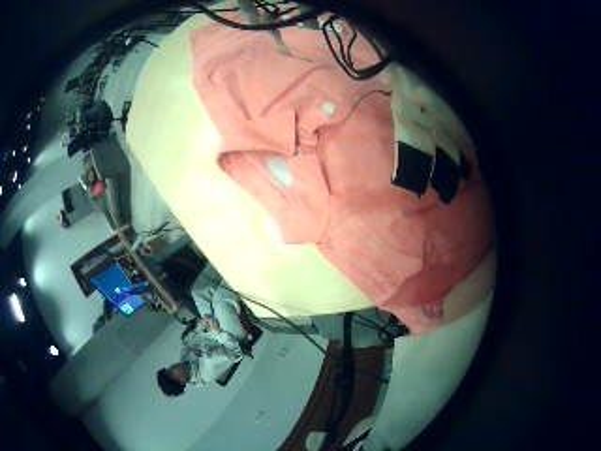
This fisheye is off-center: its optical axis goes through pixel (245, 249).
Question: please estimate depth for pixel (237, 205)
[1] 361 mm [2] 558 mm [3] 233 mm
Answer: 3

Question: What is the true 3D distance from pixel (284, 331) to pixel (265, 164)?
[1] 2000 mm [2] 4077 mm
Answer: 1

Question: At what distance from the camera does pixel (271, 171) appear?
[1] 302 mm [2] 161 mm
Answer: 2

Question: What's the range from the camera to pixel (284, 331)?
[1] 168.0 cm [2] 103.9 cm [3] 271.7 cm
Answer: 1

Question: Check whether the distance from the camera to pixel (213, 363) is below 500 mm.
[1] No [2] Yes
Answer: 1

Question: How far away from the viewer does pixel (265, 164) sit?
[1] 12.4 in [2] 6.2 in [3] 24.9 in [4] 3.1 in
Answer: 2

